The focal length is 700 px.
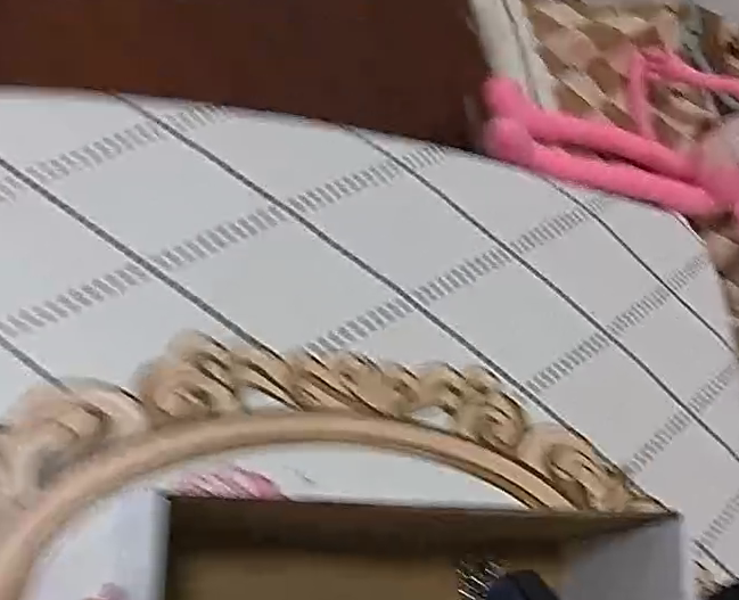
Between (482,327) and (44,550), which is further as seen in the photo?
(482,327)

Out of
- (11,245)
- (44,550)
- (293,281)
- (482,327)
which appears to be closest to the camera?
(44,550)

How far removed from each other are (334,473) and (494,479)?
6.9cm

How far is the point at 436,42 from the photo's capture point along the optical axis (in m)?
1.082

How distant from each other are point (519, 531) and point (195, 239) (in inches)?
6.42

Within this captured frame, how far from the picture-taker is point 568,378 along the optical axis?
12.17 inches

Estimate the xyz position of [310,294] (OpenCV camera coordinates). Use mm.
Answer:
(-23, -2, 276)

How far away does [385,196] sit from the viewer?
31.0cm

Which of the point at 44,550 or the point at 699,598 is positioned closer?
the point at 44,550

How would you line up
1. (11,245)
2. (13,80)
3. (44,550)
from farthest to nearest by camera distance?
(13,80), (11,245), (44,550)

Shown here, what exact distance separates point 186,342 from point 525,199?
0.186m

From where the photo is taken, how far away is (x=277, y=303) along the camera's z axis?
270mm

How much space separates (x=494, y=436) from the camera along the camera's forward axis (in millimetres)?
282

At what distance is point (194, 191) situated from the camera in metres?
0.276

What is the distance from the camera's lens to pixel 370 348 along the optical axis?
0.276 metres

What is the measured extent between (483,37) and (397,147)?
1.748ft

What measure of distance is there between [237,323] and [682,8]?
0.855 m

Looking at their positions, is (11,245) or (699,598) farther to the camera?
(699,598)

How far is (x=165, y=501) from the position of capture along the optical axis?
0.535 ft

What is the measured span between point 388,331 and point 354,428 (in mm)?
44

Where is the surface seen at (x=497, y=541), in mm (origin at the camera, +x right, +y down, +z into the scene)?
(50, 87, 247)

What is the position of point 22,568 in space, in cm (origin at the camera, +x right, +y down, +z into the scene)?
(-11.1, 8.7, 19.5)

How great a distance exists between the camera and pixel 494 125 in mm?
670
